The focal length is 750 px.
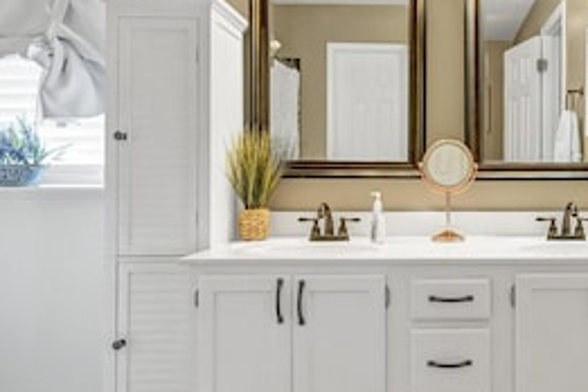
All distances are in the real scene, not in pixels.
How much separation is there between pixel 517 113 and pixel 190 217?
1.34 m

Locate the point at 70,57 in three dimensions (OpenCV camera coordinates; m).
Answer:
(-0.87, -0.57, 3.31)

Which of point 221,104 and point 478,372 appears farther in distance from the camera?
point 221,104

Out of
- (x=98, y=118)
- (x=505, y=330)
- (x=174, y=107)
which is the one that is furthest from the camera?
(x=98, y=118)

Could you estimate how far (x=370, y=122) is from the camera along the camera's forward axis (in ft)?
10.2

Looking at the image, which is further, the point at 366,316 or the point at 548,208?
the point at 548,208

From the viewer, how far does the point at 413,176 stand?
308cm

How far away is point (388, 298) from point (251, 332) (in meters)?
0.44

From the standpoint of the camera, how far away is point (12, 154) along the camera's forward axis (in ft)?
11.3

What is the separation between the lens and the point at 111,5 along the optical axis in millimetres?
2831

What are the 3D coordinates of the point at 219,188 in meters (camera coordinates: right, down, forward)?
(-0.25, -0.03, 2.89)

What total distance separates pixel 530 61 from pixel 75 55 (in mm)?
1860

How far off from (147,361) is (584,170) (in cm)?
183

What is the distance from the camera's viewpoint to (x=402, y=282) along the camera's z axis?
7.84 ft

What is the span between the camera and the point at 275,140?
10.4 ft

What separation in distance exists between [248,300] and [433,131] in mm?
1121

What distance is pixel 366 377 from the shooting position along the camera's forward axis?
2.39 metres

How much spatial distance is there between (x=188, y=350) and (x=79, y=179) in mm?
1068

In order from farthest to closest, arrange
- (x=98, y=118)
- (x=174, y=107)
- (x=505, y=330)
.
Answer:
(x=98, y=118)
(x=174, y=107)
(x=505, y=330)

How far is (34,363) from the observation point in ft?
11.4

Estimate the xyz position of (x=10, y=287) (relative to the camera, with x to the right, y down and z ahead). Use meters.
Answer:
(-1.15, 0.38, 3.50)

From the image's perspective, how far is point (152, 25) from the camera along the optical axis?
110 inches
